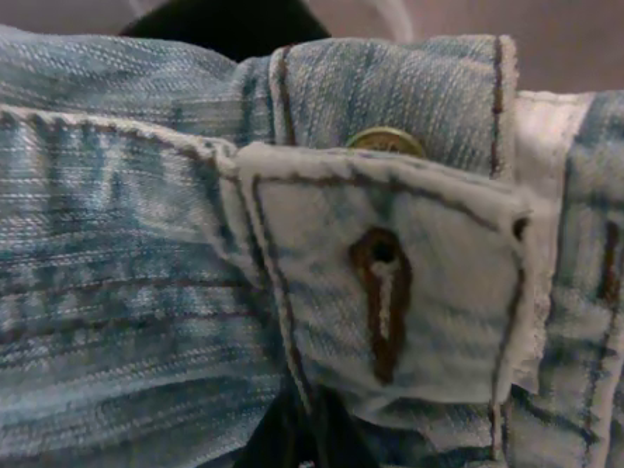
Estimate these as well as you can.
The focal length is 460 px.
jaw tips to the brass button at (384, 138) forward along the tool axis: 0.6 cm
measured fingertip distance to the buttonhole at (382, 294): 3.4 cm
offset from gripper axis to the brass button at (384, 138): right by 1.3 cm, up by 5.6 cm
